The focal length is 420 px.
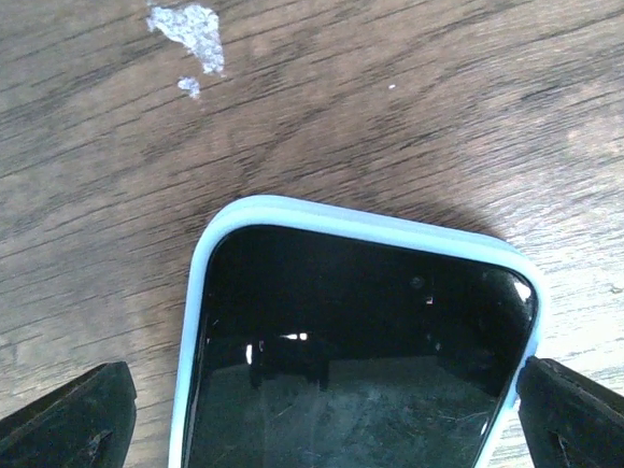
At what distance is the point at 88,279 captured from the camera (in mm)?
101

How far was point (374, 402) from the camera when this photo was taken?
0.314 feet

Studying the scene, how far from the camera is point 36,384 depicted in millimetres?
111

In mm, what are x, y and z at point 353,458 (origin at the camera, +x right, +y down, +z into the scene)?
(10, 55, 102)

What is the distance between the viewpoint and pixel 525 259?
8.5cm

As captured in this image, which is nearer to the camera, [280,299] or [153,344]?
[280,299]

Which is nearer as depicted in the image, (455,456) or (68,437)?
(68,437)

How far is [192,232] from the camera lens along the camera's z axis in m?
0.096

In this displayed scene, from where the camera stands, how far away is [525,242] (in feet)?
0.314

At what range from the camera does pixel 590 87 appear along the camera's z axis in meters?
0.084

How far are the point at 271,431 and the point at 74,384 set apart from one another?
1.74 inches

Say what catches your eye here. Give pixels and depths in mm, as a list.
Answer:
- pale blue case (352,348): 90 mm

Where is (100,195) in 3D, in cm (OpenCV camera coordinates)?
(-4.7, -0.9, 9.4)

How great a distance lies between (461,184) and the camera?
0.301ft

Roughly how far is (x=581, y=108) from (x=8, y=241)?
130mm

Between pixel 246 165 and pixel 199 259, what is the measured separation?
0.023m

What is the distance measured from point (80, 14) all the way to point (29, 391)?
9.4cm
